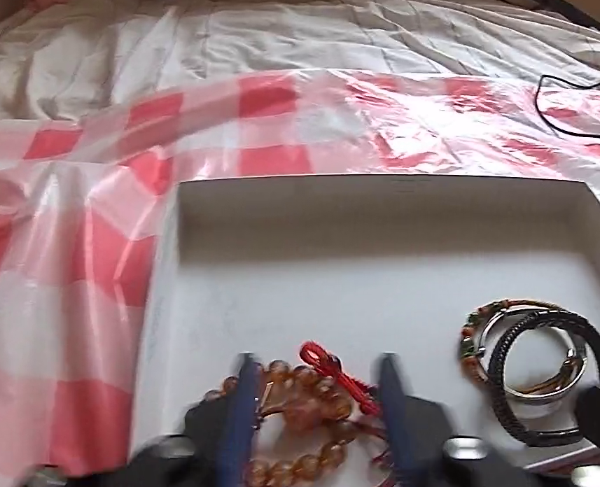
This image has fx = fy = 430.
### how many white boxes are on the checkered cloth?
there's one white box.

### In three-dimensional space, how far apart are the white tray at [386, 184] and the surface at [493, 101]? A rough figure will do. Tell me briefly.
Looks like 11 inches.

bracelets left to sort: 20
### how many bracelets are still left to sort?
there are 20 bracelets left to sort.

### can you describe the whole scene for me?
a gripper is reaching into an open white box with an amber beaded bracelet on one side and a few other bracelets, including a black one and a silver one, on the right. the box rests on a shiny red and white checkered cover, with wrinkled pale fabric behind it and a thin black cord at the upper right.

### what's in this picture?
a shallow white box holding some bracelets, including a beaded one with a red cord, sits on a red and white checkered sheet with gripper fingers reaching in.

